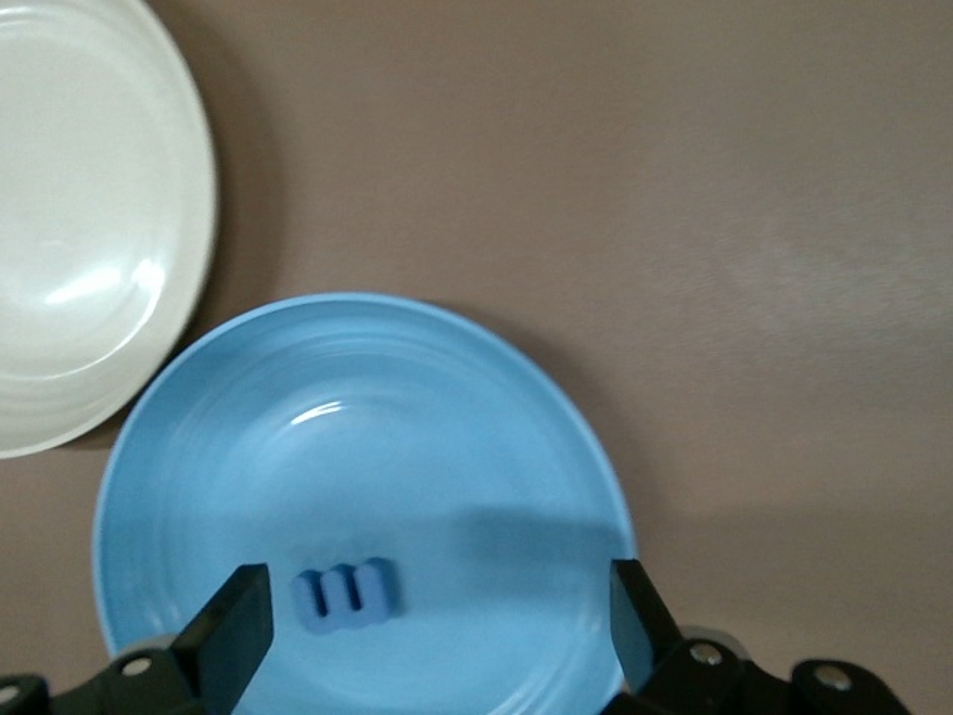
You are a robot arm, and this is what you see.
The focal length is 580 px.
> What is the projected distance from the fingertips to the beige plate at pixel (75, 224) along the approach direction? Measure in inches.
3.4 in
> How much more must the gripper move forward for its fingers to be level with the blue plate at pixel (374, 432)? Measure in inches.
2.3 in
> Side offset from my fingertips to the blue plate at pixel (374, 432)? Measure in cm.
left by 2.9 cm
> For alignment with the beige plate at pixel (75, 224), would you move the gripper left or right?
left
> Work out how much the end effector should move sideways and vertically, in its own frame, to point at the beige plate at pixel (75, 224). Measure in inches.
left by 6.1 in; up by 4.2 in
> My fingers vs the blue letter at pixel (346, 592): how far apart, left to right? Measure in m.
left by 0.039 m
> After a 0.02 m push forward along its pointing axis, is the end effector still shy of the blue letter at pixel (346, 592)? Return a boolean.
true
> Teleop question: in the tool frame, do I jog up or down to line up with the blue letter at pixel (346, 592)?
down
